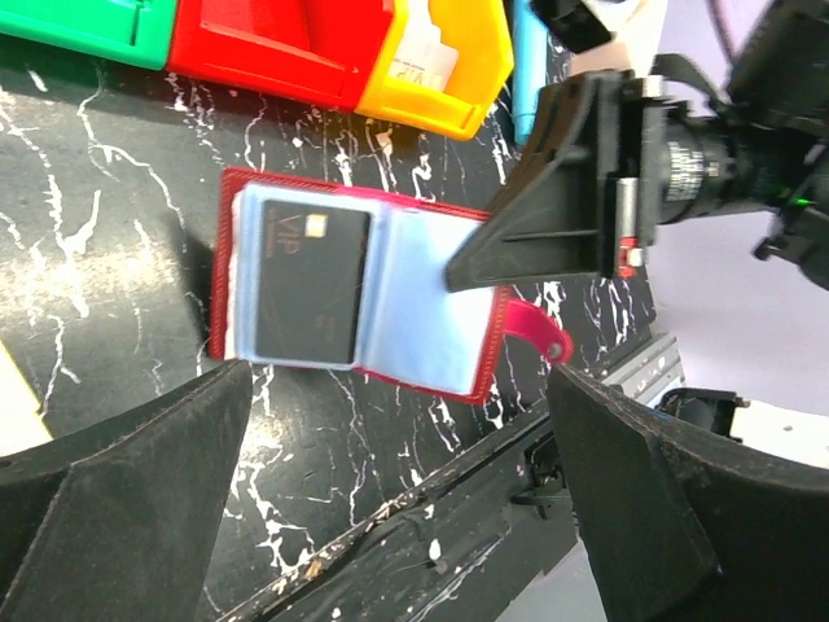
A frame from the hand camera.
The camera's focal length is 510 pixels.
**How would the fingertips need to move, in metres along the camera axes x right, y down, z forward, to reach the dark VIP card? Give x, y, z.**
[-0.044, -0.046, 0.101]

